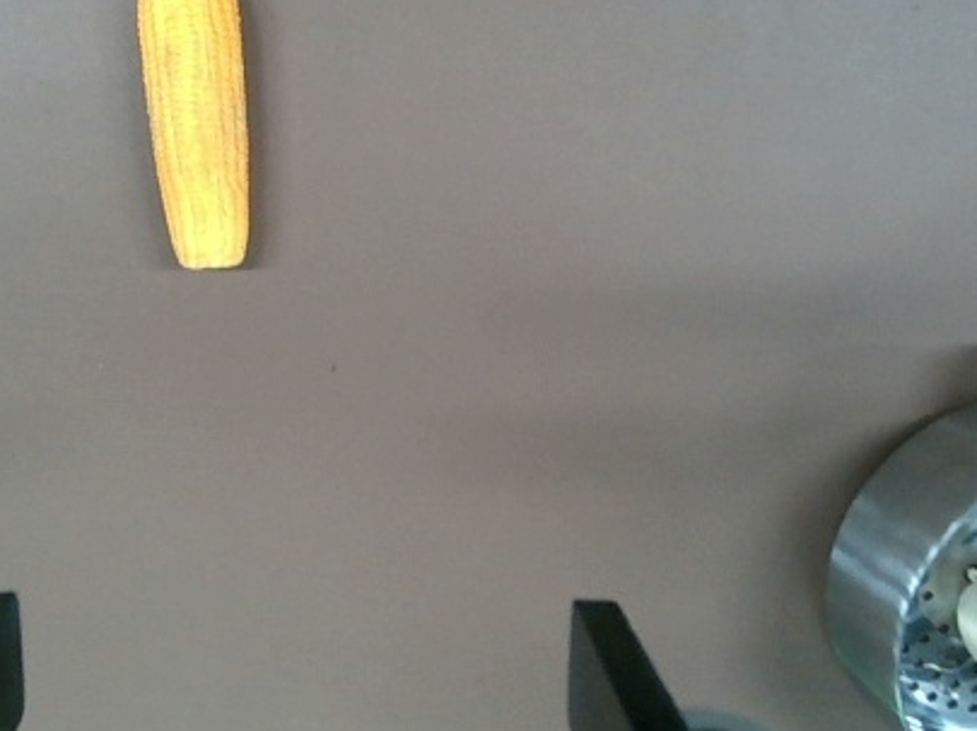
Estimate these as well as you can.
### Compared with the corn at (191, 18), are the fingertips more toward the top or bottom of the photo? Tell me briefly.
The fingertips are nearer the bottom of the photo than the corn at (191, 18).

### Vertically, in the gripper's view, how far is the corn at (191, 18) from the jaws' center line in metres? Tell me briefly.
About 0.154 m up.

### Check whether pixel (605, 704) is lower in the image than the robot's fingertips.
Yes.

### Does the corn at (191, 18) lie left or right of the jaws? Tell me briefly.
Left, that's it.

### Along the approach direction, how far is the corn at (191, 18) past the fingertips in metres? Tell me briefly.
Approx. 0.318 m.

